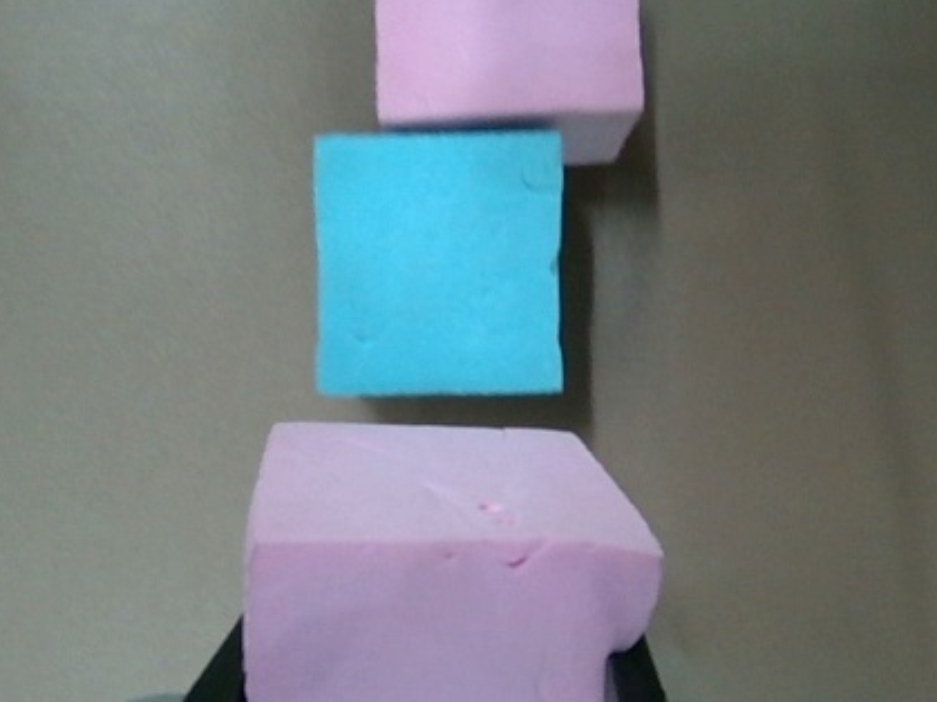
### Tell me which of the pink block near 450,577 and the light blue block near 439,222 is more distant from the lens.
the light blue block

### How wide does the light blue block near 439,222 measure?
56 millimeters

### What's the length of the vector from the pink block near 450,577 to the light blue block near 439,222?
100 millimeters

